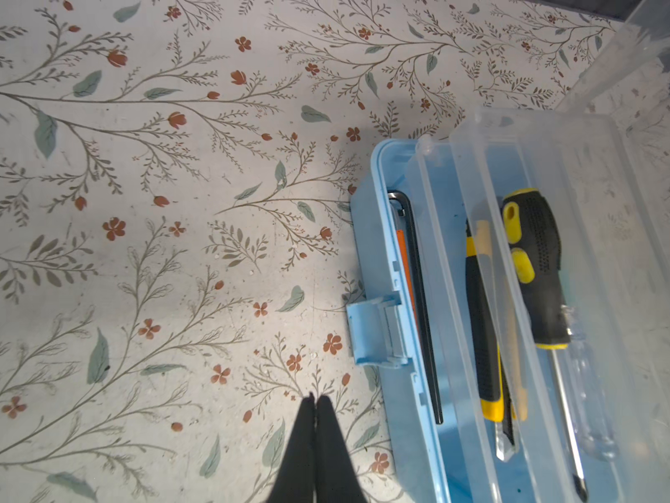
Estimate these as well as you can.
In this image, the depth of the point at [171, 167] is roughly 23.6 cm.
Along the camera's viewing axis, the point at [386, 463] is 23.8 cm out.
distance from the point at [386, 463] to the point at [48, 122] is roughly 38.0 cm
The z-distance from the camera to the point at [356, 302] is 26.2 cm.
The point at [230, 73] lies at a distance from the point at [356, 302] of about 24.3 cm.
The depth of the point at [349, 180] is 28.9 cm.
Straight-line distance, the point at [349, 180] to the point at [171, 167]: 16.6 cm.
